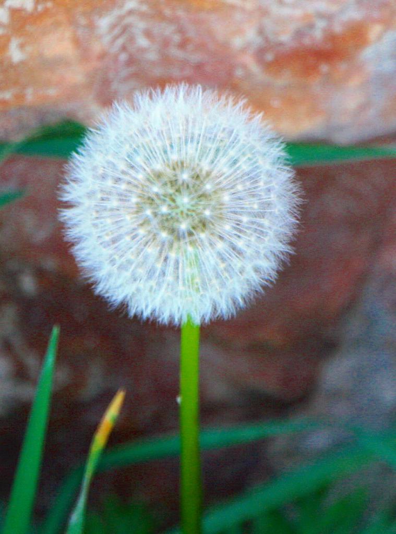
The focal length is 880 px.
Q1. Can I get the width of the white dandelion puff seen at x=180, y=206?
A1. 0.045 meters or so.

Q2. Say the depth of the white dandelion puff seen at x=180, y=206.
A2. 0.160 meters or so.

